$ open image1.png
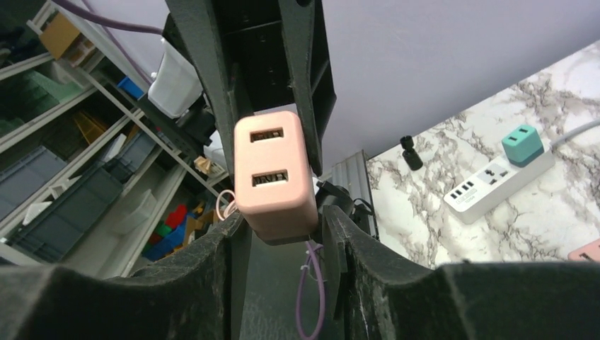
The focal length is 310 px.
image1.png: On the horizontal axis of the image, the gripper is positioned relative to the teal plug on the left.
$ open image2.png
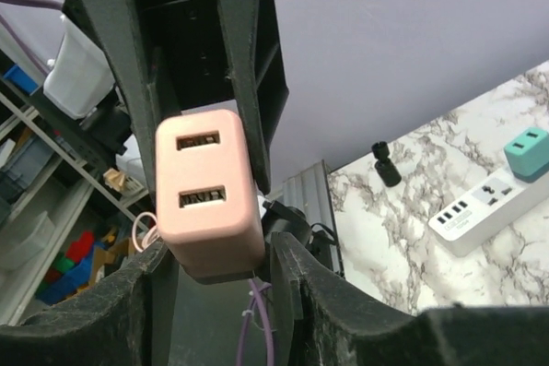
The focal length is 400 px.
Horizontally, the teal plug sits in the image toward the right.
